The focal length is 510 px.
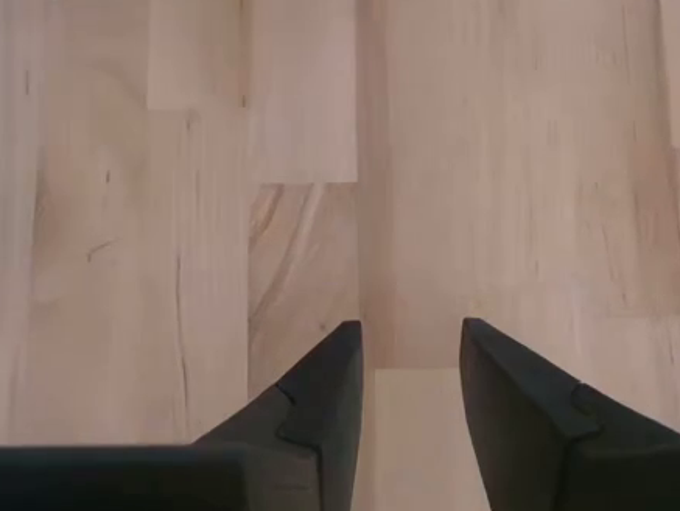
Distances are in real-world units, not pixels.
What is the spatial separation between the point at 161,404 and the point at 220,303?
0.157 ft

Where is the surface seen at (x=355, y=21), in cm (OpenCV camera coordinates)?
(0.7, -10.5, 22.6)

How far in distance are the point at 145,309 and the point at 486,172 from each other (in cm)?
15.7

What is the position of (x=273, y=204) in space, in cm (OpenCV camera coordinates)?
(-2.8, -2.2, 21.9)

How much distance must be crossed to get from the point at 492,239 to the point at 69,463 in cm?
19.6

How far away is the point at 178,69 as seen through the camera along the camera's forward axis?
0.228 metres

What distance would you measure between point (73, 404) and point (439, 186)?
178mm

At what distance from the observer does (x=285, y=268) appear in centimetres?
21.5

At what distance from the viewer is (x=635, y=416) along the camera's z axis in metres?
0.063

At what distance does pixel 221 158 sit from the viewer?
222 mm

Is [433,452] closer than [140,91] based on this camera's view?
Yes

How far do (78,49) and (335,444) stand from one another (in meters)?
0.235

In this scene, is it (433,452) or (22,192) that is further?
(22,192)

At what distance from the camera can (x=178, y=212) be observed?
22.0 cm

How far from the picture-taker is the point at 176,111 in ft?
0.740

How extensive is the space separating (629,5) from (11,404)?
0.320 metres

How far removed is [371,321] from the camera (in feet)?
0.692

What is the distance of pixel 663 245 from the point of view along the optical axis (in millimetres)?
207

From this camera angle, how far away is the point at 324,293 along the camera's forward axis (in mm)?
213

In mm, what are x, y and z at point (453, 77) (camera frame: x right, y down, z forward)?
(51, -79, 220)
